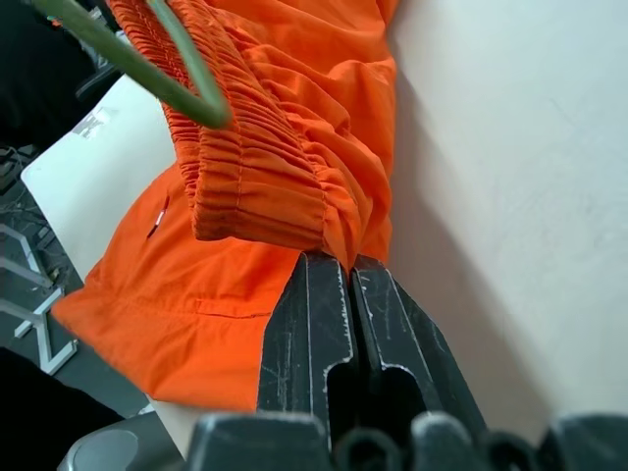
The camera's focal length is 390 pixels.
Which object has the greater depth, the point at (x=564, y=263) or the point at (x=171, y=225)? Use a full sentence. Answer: Measured from the camera, the farther of the point at (x=564, y=263) and the point at (x=171, y=225) is the point at (x=171, y=225).
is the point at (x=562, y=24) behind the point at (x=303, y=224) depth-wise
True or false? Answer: True.
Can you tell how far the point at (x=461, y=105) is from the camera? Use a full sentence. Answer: From the viewpoint of this photo, the point at (x=461, y=105) is 22.9 cm away.
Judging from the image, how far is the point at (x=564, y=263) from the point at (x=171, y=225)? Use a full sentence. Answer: Measured in 3D, the distance from the point at (x=564, y=263) to the point at (x=171, y=225) is 22.0 cm.
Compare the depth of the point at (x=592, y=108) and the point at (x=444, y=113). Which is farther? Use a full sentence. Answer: Looking at the point at (x=592, y=108) and the point at (x=444, y=113), the one further back is the point at (x=444, y=113).
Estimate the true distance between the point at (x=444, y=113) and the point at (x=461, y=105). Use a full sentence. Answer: The distance of the point at (x=444, y=113) from the point at (x=461, y=105) is about 1.0 cm.
